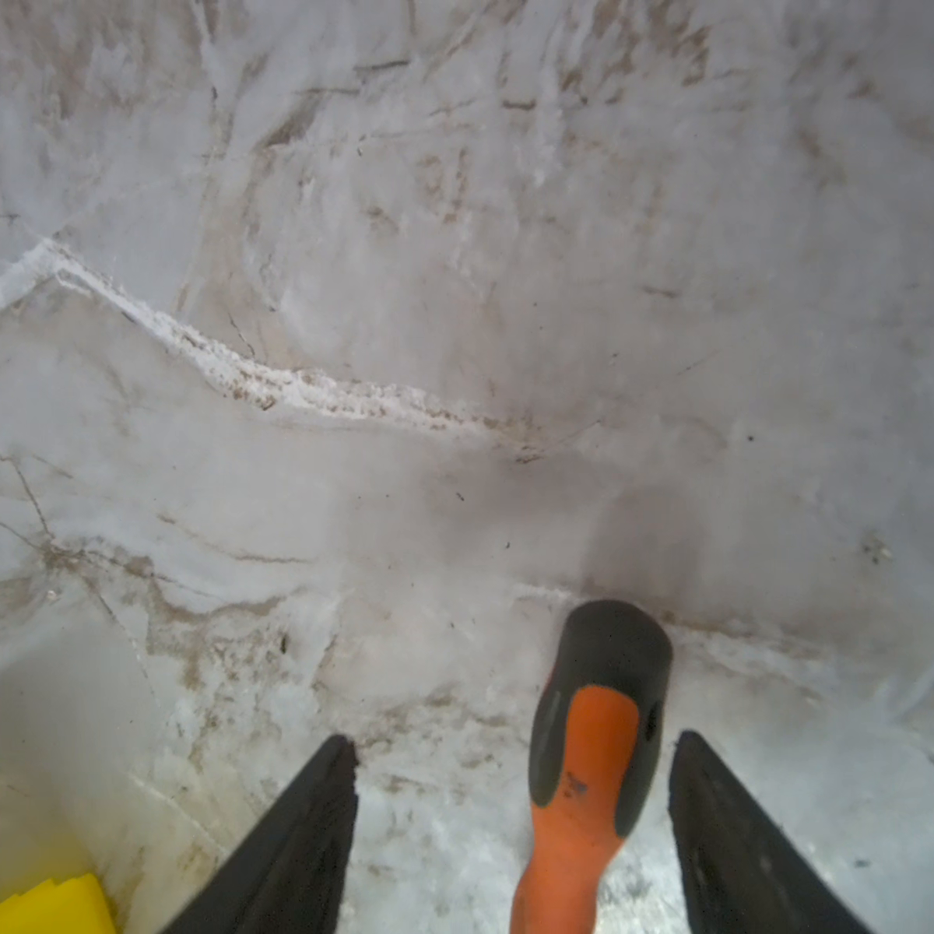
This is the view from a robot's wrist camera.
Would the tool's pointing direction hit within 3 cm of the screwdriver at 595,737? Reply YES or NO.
YES
